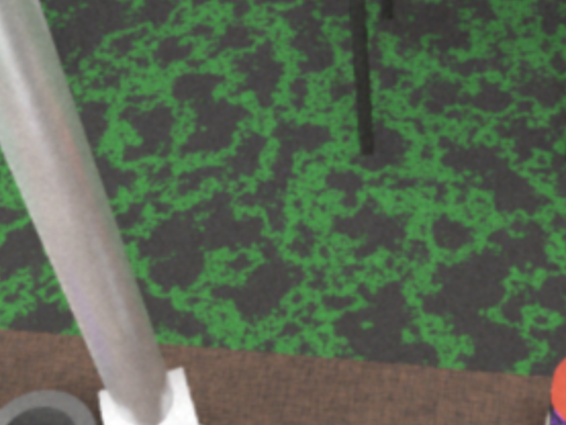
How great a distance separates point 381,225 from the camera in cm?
207.7

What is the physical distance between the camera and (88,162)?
74.0 centimetres

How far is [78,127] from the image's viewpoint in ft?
2.361

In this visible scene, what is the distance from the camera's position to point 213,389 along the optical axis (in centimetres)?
113.4
